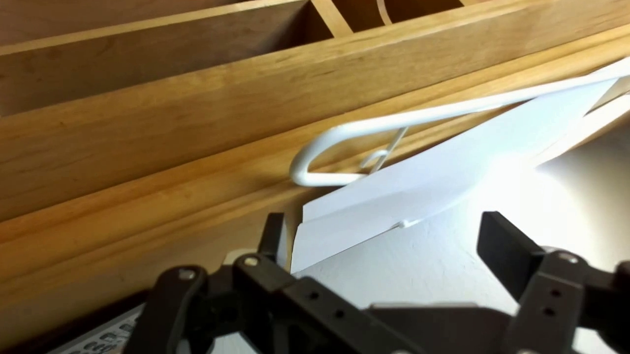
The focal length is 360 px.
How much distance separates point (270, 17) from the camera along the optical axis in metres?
0.311

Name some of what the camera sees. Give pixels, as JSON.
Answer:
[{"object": "paper", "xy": [354, 211]}]

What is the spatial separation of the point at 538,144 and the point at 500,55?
0.120m

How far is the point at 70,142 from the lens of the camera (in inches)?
6.29

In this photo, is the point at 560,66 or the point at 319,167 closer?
the point at 319,167

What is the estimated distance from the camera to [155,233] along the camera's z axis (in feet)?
0.550

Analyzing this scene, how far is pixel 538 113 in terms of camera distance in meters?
0.253

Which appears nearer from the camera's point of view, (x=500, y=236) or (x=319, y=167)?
(x=500, y=236)

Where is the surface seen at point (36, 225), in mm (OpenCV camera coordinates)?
(-127, 21, 164)

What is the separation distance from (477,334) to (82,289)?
0.567ft

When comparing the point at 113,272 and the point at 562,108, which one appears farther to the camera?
the point at 562,108

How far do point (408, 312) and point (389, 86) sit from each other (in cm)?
16.6

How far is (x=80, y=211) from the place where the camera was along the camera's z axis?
0.169 m

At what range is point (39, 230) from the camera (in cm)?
15.5

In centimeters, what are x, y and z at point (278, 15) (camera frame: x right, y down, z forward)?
(-3.3, -14.2, 31.3)

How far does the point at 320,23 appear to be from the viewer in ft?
1.009

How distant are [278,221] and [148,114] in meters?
0.081

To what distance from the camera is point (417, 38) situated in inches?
8.40
